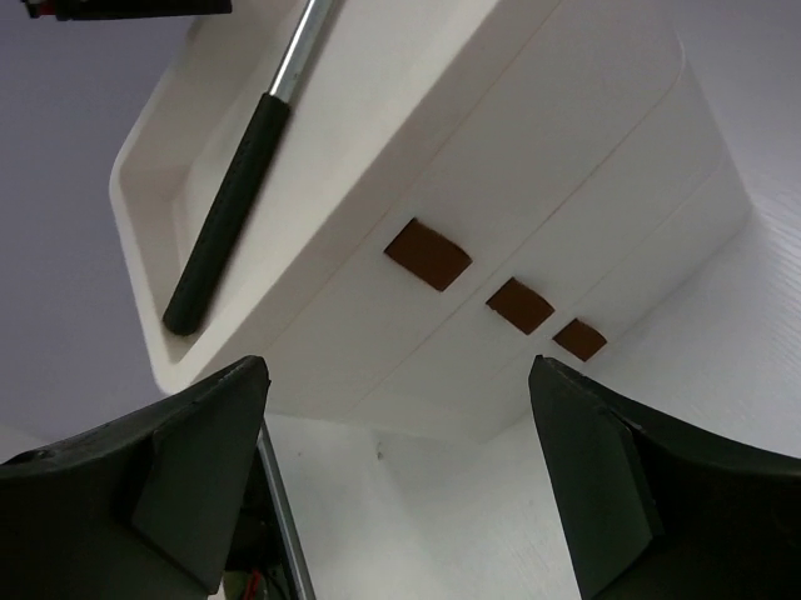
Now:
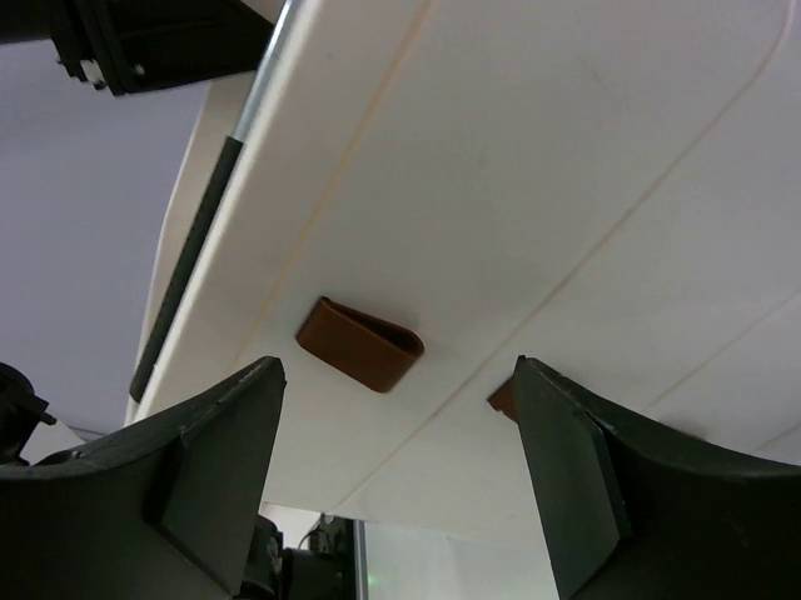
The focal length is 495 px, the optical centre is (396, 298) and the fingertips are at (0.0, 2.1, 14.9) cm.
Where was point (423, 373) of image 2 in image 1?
[456, 279]
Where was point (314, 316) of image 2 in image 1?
[403, 234]
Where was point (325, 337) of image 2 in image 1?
[407, 249]
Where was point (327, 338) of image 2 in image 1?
[408, 249]
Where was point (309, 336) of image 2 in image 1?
[395, 249]
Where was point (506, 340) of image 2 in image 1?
[515, 251]
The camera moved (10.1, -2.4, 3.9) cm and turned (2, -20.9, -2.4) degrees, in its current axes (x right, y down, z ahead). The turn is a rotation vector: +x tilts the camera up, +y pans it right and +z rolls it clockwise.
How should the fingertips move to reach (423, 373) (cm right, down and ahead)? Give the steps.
Same point in image 1: (456, 279)
Lens distortion: small
Corrected for the turn = (456, 279) rotated by (-2, 20.9, 2.4) degrees = (657, 302)
Shift in x = 657 - 423 = 234 px
Pixels from centre = 657 - 396 = 261 px
Depth = (focal length × move right - pixels from centre × move ahead) / shift = (495 × 10.1 - 261 × 3.9) / 234 = (4999.5 - 1017.9) / 234 = 3981.6 / 234 = 17.0 cm
Right of the camera = (x - centre x) × depth / focal length = (423 - 396) × 17.0 / 495 = 0.9 cm
Down from the camera = (y - centre y) × depth / focal length = (373 - 298) × 17.0 / 495 = 2.6 cm
From the fingertips = (right, down, depth) - fingertips = (0.9, 2.6, 17.0) - (0.0, 2.1, 14.9) = (0.9, 0.5, 2.1) cm
Would the fingertips close on that exact spot? no
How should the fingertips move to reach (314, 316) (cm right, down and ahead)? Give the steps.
Same point in image 1: (403, 234)
Lens distortion: small
Corrected for the turn = (403, 234) rotated by (-2, 20.9, 2.4) degrees = (595, 252)
Shift in x = 595 - 314 = 281 px
Pixels from centre = 595 - 396 = 199 px
Depth = (focal length × move right - pixels from centre × move ahead) / shift = (495 × 10.1 - 199 × 3.9) / 281 = (4999.5 - 776.1) / 281 = 4223.4 / 281 = 15.0 cm
Right of the camera = (x - centre x) × depth / focal length = (314 - 396) × 15.0 / 495 = -2.5 cm
Down from the camera = (y - centre y) × depth / focal length = (316 - 298) × 15.0 / 495 = 0.5 cm
From the fingertips = (right, down, depth) - fingertips = (-2.5, 0.5, 15.0) - (0.0, 2.1, 14.9) = (-2.5, -1.6, 0.1) cm
Would the fingertips close on that exact spot? maybe
